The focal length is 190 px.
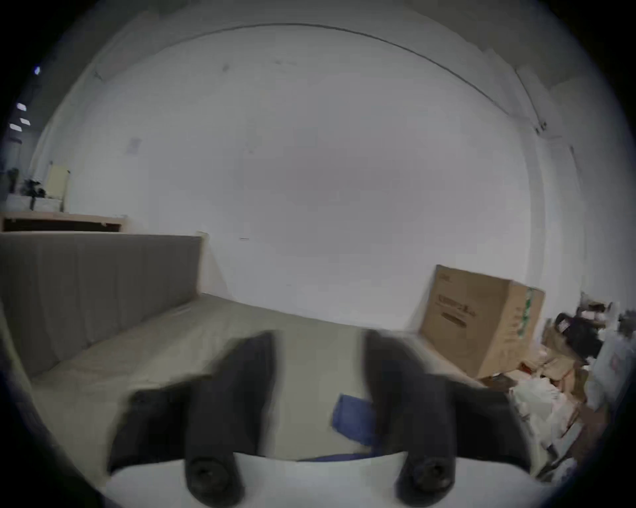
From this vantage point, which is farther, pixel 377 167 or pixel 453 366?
pixel 377 167

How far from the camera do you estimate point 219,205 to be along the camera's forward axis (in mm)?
1054

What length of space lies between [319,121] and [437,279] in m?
1.321

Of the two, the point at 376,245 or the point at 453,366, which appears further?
the point at 376,245

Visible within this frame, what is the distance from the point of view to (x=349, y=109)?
1.045m

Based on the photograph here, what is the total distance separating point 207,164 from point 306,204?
2.450ft

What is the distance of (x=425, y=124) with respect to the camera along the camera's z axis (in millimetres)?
1063

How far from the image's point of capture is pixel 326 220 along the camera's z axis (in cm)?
108.5

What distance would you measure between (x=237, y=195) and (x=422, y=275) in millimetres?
1298

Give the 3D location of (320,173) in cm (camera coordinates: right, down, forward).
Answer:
(1.0, -49.4, 106.7)

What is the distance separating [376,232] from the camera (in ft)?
3.604

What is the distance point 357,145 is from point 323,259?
0.761 metres

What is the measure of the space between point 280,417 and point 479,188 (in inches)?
72.37

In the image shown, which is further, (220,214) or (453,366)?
(220,214)

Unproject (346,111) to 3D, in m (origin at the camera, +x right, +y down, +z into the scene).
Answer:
(0.191, -0.989, 1.045)

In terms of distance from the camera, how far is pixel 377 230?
109.8 cm

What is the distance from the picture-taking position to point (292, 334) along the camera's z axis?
0.853m

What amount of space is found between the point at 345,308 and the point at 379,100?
4.974 feet

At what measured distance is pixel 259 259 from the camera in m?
1.083

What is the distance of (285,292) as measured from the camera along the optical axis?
3.604ft

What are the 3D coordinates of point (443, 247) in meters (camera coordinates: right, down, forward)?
(0.858, -0.049, 1.118)
